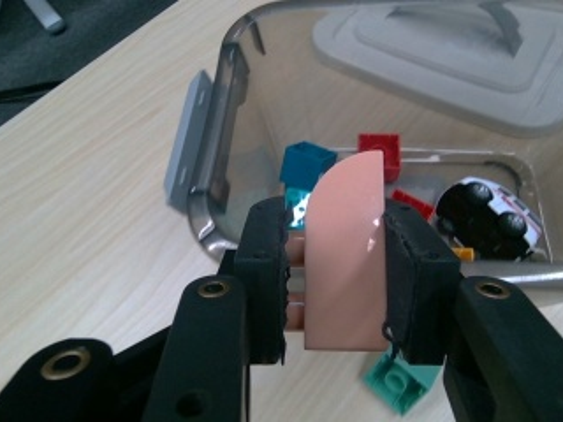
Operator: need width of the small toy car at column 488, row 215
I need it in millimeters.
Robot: Around 44 millimeters, I'd say.
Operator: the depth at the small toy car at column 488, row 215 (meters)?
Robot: It's 0.243 meters away.
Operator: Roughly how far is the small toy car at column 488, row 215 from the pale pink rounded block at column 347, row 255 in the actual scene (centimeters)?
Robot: They're about 17.9 centimeters apart.
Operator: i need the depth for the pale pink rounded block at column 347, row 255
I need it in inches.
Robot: Around 4.0 inches.
